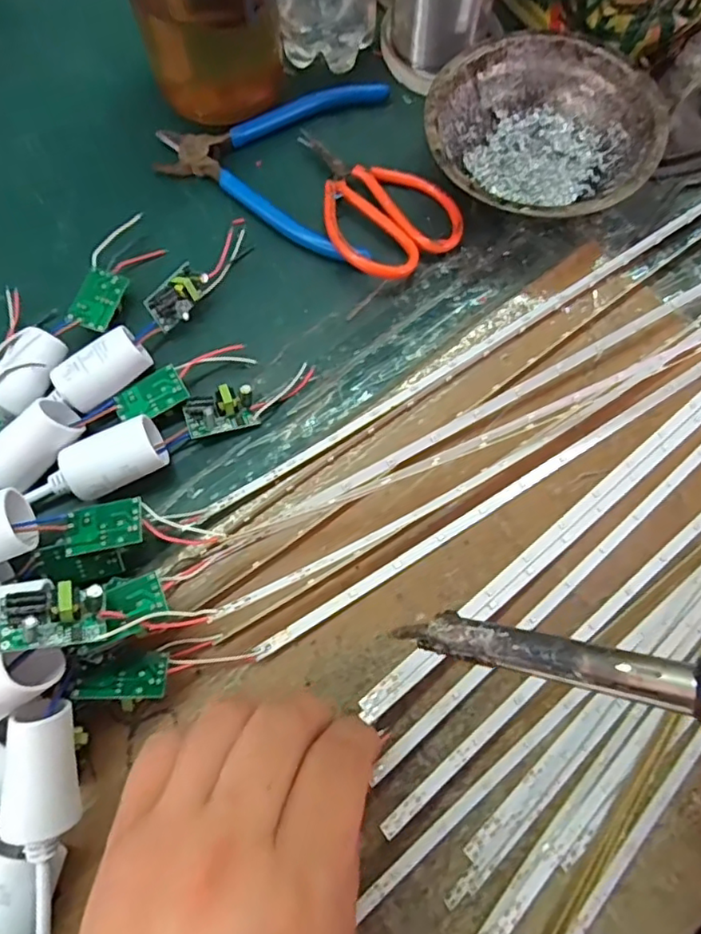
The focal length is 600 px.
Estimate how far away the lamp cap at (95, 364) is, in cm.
30.3
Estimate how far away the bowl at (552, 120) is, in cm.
34.4
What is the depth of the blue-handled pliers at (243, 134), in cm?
35.8
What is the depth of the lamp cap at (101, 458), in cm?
29.0
